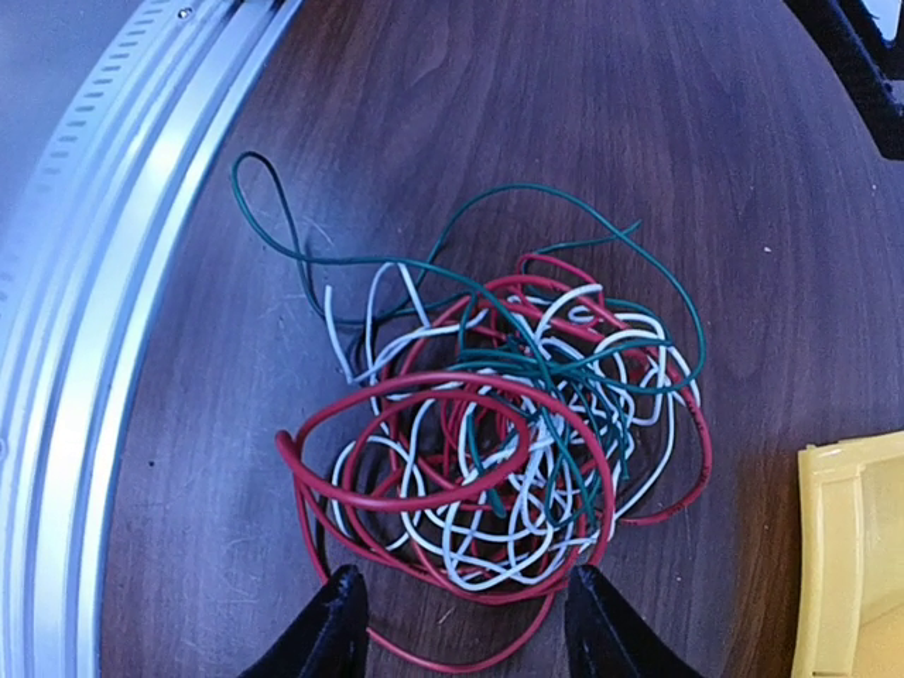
Figure out whether the end yellow plastic bin at (852, 479) lies left or right of the hand.
[A] right
[B] left
A
Would a 110 mm advance of the TCP along its approach vector fall short of the end yellow plastic bin at (852, 479)?
[A] Yes
[B] No
B
